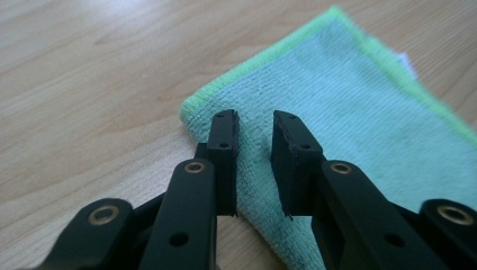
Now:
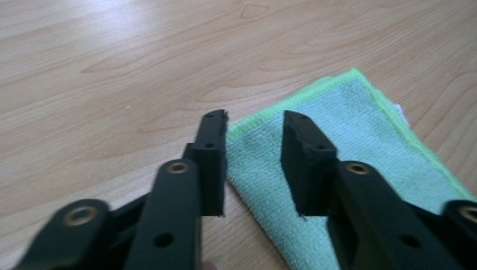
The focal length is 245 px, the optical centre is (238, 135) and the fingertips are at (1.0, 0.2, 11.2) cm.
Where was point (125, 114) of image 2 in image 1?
[142, 83]
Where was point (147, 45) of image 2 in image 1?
[158, 10]
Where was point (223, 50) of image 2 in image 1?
[239, 6]
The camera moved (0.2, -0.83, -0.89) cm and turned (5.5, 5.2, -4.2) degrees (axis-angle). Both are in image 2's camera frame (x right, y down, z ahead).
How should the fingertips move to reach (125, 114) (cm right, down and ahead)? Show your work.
Match in image 1: (142, 83)
Lens distortion: small
With the camera's turn undone = (142, 83) rotated by (-5.5, -5.2, 4.2) degrees = (121, 98)
Disparity in y = 98 - 114 = -16 px
Pixels from centre = 98 - 135 = -37 px
Depth = (focal length * move down - pixels from centre * move ahead) / disparity = (245 * (-0.83) - (-37) * (-0.89)) / (-16) = (-203.35 - 32.93) / (-16) = -236.28 / (-16) = 14.8 cm
Right of the camera = (x - centre x) * depth / focal length = (125 - 238) * 14.8 / 245 = -6.8 cm
Down from the camera = (y - centre y) * depth / focal length = (114 - 135) * 14.8 / 245 = -1.3 cm
Offset = (right, down, depth) - fingertips = (-6.8, -1.3, 14.8) - (1.0, 0.2, 11.2) = (-7.8, -1.5, 3.6) cm
Between the fingers? no
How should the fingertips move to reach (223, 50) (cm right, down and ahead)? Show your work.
Match in image 1: (239, 6)
Lens distortion: small
With the camera's turn undone = (239, 6) rotated by (-5.5, -5.2, 4.2) degrees = (225, 34)
Disparity in y = 34 - 50 = -16 px
Pixels from centre = 34 - 135 = -101 px
Depth = (focal length * move down - pixels from centre * move ahead) / disparity = (245 * (-0.83) - (-101) * (-0.89)) / (-16) = (-203.35 - 89.89) / (-16) = -293.24 / (-16) = 18.3 cm
Right of the camera = (x - centre x) * depth / focal length = (223 - 238) * 18.3 / 245 = -1.1 cm
Down from the camera = (y - centre y) * depth / focal length = (50 - 135) * 18.3 / 245 = -6.3 cm
Offset = (right, down, depth) - fingertips = (-1.1, -6.3, 18.3) - (1.0, 0.2, 11.2) = (-2.1, -6.5, 7.1) cm
Between the fingers? no
